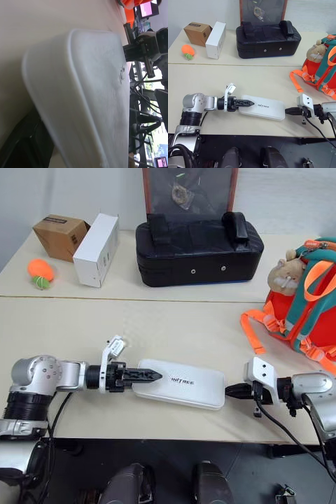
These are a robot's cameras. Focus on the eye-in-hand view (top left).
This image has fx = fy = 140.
the surface at [102, 154] range from camera (m) ... 0.060
viewer distance to the surface at [33, 100] (m) ... 0.060
camera depth of the surface at [57, 78] (m) ... 0.055
the surface at [0, 133] range from camera (m) ... 0.068
